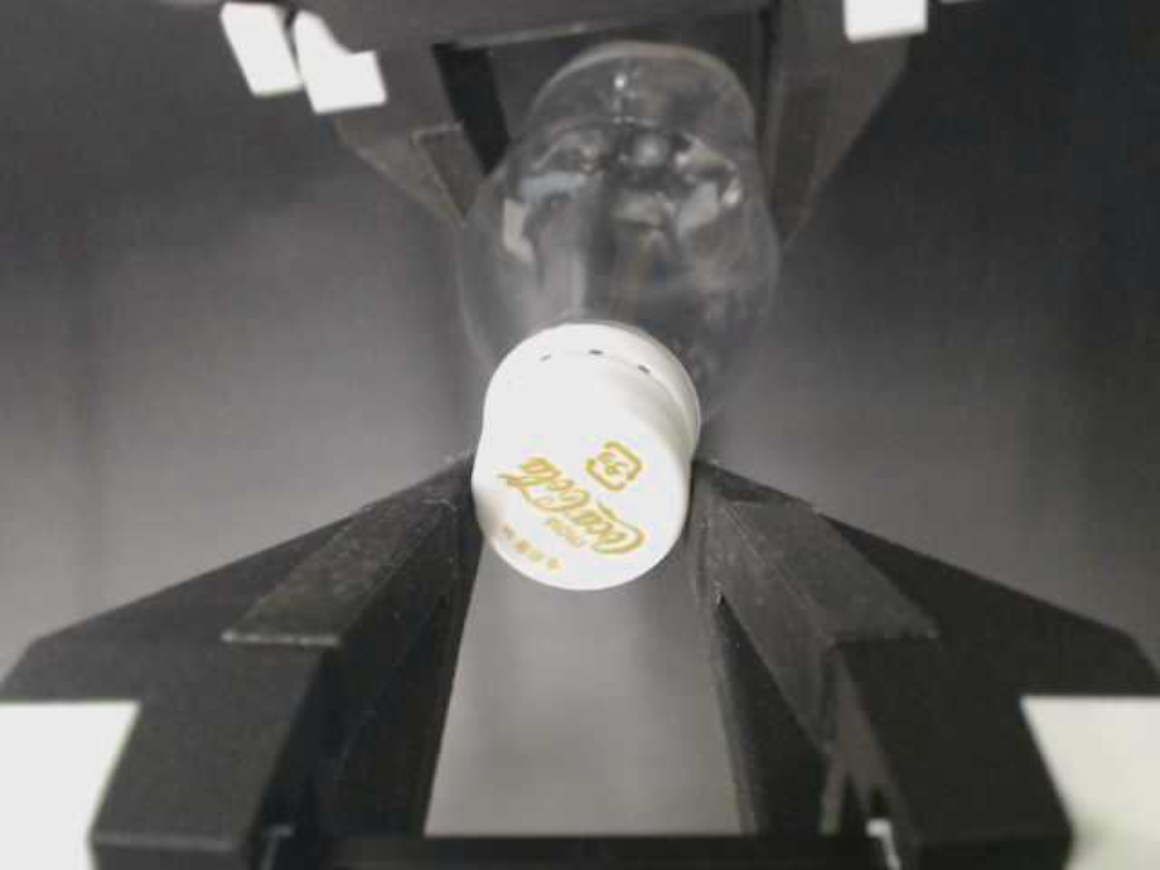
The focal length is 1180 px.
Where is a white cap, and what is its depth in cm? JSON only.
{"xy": [584, 473], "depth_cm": 15.7}
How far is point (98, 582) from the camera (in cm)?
44.5
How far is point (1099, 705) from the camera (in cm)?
7.9
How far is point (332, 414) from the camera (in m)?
0.401
